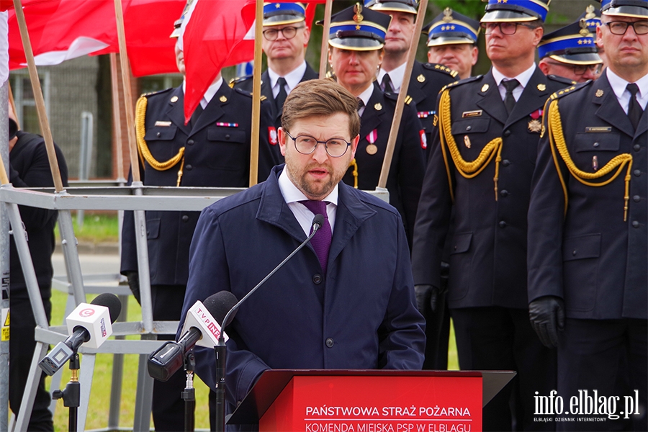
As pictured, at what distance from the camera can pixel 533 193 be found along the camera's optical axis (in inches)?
328

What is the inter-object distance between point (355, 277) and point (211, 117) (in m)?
4.41

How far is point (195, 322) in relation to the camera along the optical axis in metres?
4.51

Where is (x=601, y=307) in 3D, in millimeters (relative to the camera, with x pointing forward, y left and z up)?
(7875, -1212, -401)

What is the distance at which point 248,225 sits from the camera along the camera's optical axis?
5.62m

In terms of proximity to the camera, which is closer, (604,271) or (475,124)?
(604,271)

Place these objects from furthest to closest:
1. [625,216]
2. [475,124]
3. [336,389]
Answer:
[475,124], [625,216], [336,389]

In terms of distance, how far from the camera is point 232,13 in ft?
27.3

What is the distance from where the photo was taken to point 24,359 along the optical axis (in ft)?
33.8

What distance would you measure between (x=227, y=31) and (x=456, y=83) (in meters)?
1.99

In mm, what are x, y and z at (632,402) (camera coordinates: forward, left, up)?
(8117, -1389, -838)

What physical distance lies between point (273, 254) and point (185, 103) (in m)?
3.02

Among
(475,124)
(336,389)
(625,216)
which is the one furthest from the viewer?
(475,124)

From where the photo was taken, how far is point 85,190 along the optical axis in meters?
8.11

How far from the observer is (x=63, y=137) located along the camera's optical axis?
36.7 metres

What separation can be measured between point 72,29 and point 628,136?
388 cm

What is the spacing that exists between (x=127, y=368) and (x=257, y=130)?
8772 mm

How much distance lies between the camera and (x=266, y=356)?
18.2 feet

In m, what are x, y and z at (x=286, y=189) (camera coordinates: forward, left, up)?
(5.70, 0.12, 0.08)

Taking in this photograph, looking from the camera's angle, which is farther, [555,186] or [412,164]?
[412,164]

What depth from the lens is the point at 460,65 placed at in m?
13.9

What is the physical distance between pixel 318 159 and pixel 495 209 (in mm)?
3791

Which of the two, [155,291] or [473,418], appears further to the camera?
[155,291]
